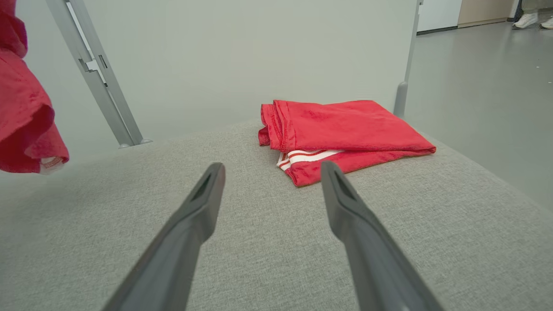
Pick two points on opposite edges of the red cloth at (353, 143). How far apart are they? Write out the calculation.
Physical size ~ 23.4 cm
Opposite edges: (259, 143), (431, 144)
Size in the image = sqrt((431 - 259)**2 + (144 - 143)**2) = 172 px
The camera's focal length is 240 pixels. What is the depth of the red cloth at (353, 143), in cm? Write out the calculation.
Distance = focal length * physical size / size in the image = 240 * 23.4 / 172 = 32.7 cm
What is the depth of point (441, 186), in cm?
26.0
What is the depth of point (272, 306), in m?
0.178
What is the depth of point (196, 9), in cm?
62.5
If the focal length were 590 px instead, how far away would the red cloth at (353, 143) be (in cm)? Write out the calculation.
Distance = focal length * physical size / size in the image = 590 * 23.4 / 172 = 80.3 cm
